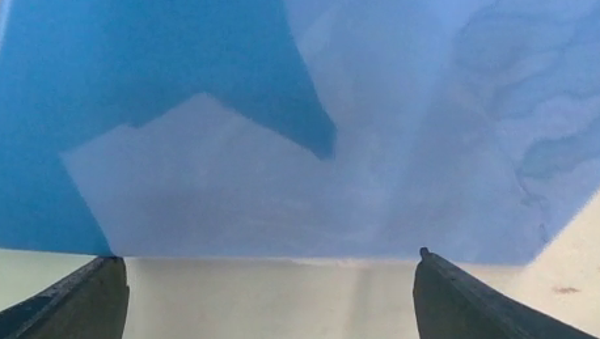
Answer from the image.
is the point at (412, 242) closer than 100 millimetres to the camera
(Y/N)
N.
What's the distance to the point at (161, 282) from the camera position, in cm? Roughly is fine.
17
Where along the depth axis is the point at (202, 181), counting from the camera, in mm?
145
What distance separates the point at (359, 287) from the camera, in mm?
208
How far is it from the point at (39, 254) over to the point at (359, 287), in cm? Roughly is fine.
11
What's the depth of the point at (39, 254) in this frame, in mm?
146
